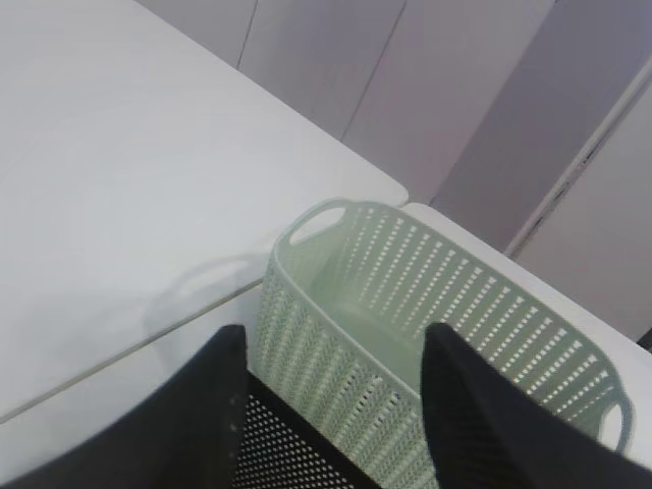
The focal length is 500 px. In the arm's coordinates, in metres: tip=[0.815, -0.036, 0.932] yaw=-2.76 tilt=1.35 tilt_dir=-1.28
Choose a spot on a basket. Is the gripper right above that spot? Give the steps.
Basket: at (354, 290)
Spot straight below the gripper: below the picture
Offset right in the picture ~ 0.085 m
Offset up in the picture ~ 0.227 m
Picture right, in the arm's axes = (cos(yaw), sin(yaw)) = (cos(-2.76), sin(-2.76)) = (-0.928, -0.372)
Picture up, in the arm's axes = (-sin(yaw), cos(yaw)) = (0.372, -0.928)
Move = offset right * picture right + offset up * picture up = 0.085 * (-0.928, -0.372) + 0.227 * (0.372, -0.928) = (0.006, -0.242) m
New position = tip + move = (0.815, -0.036) + (0.006, -0.242) = (0.821, -0.278) m
Length of the move = sqrt(0.006**2 + (-0.242)**2) = 0.242 m
Lined up (within 0.02 m)? 0.242 >= 0.02, so no
